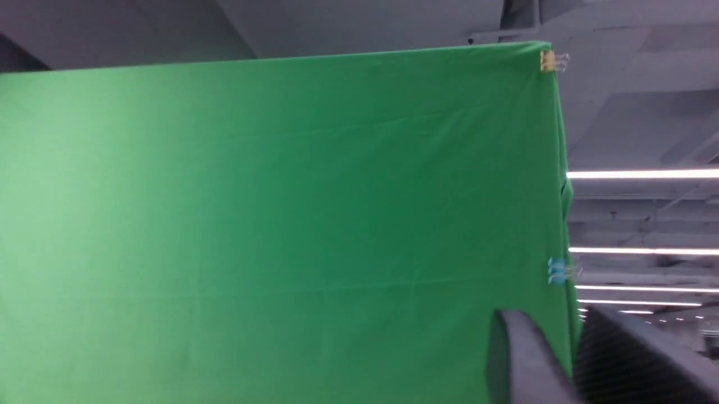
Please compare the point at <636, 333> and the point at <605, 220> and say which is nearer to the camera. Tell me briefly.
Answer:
Should be the point at <636, 333>.
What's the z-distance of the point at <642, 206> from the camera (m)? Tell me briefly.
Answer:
Maybe 3.73 metres.
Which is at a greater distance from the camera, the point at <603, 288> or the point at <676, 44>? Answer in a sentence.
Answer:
That's the point at <603, 288>.
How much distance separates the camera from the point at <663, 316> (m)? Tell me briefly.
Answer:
Close to 4.26 metres.
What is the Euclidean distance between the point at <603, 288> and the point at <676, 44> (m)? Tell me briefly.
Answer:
~2.65 metres
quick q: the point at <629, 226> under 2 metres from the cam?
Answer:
No
